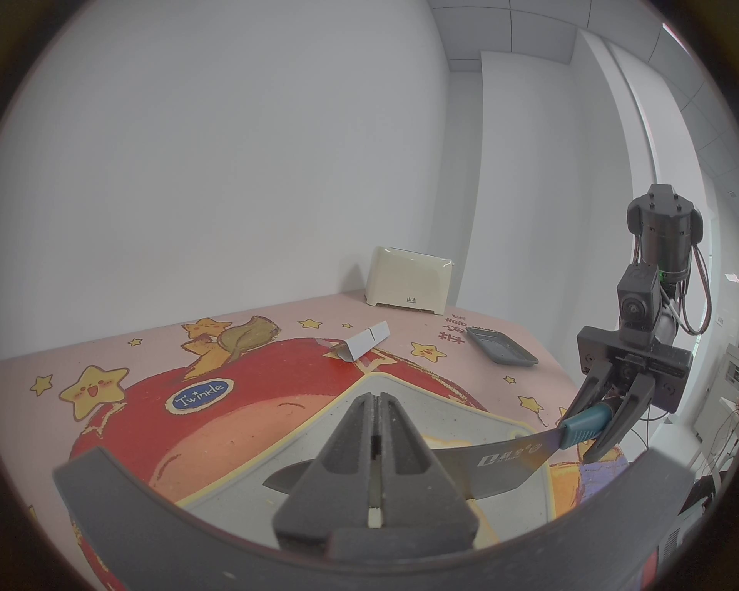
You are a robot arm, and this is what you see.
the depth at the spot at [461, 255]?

around 1238 millimeters

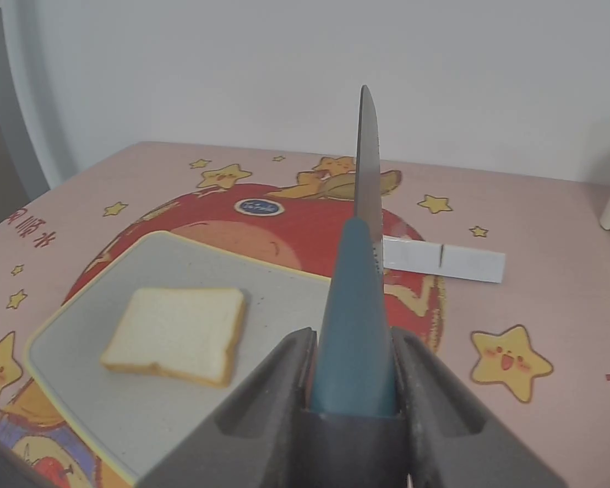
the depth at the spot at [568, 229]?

around 250 millimeters

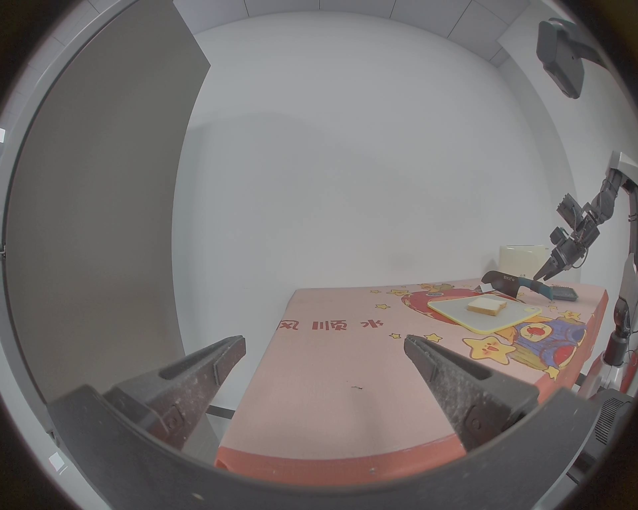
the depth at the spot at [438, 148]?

around 661 millimeters

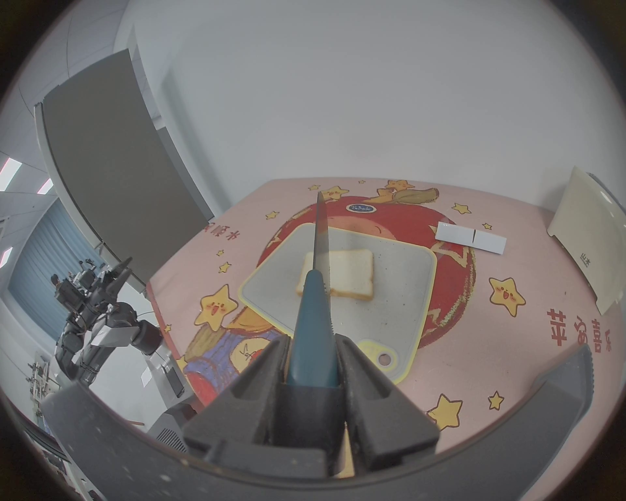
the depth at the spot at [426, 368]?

around 128 millimeters

